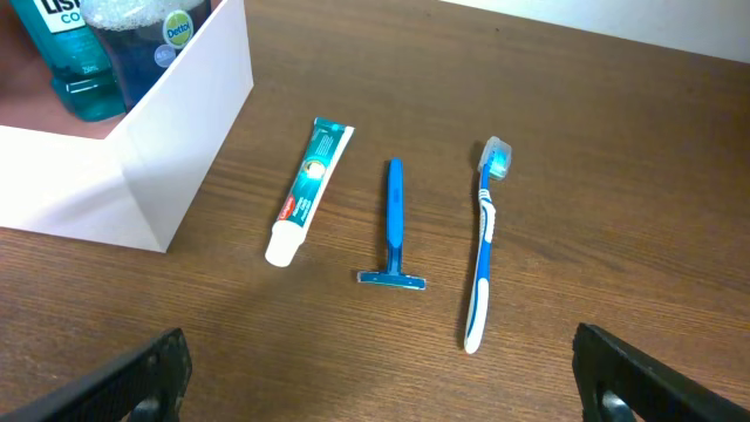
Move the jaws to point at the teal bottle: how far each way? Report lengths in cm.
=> 21 cm to the left and 6 cm up
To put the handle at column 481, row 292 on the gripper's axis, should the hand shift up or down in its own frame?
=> down
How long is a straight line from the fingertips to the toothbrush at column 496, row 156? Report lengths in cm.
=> 26 cm
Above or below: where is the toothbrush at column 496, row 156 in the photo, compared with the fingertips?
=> above
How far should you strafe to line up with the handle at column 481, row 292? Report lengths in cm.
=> 7 cm to the right
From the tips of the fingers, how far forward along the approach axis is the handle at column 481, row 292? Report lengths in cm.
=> 13 cm
